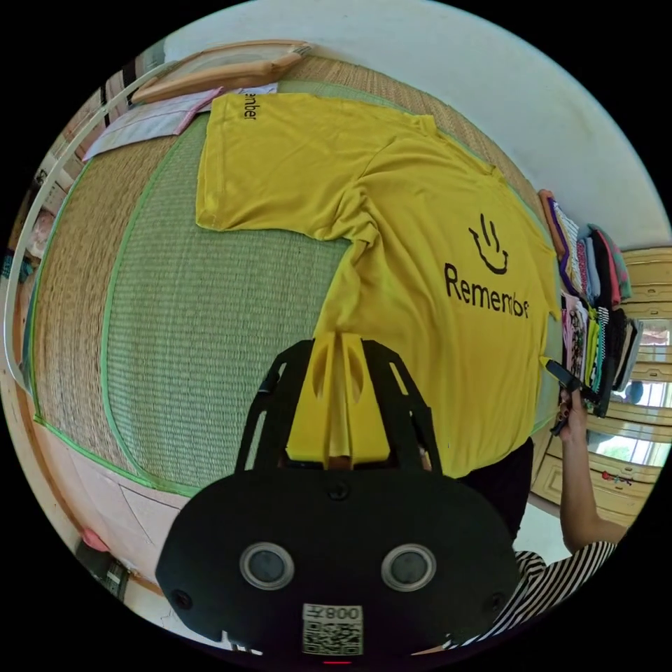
For the surface at (218, 188) versus the surface at (506, 348), closer to the camera is the surface at (218, 188).
Measured from the camera, the surface at (218, 473) is 8.5 inches away.
The distance from the camera to the surface at (330, 289) is 10.3 inches.
The z-distance from the camera to the surface at (234, 308) is 9.3 inches.
In this image, the depth of the surface at (371, 297) is roughly 11.1 inches.
The surface at (359, 215) lies at roughly 10.6 inches from the camera.
